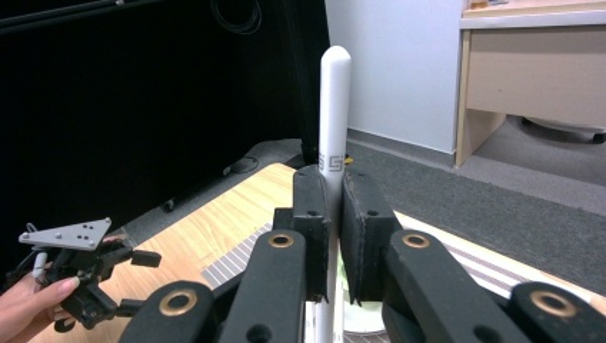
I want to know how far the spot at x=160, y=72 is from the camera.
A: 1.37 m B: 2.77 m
A: 1.37 m
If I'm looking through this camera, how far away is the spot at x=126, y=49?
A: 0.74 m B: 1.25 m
B: 1.25 m
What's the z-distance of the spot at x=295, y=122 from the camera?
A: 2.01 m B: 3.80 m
A: 2.01 m
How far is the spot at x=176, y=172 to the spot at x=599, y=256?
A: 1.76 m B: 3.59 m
A: 1.76 m
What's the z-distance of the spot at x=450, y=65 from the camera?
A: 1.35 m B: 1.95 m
A: 1.35 m
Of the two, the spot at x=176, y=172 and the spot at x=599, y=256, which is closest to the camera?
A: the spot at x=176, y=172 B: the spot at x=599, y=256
B: the spot at x=599, y=256
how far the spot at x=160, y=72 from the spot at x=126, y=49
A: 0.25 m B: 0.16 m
B: 0.16 m
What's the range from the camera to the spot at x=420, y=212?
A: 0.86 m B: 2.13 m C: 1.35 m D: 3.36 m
C: 1.35 m
